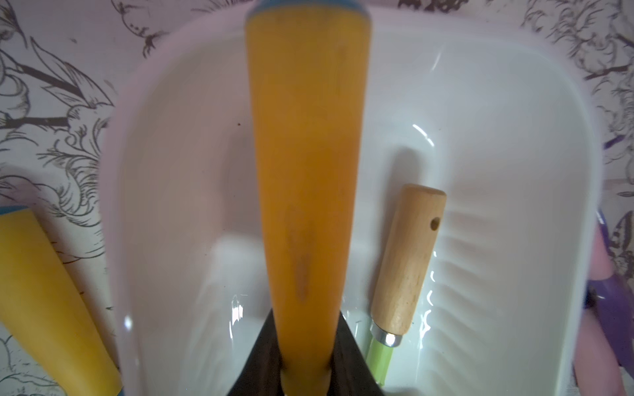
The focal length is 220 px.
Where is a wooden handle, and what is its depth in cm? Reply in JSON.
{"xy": [417, 221], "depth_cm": 11.1}
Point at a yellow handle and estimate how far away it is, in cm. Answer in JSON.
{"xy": [45, 316], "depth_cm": 10.1}
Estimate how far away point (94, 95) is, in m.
0.106
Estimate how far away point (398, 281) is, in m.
0.118
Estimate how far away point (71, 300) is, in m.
0.110
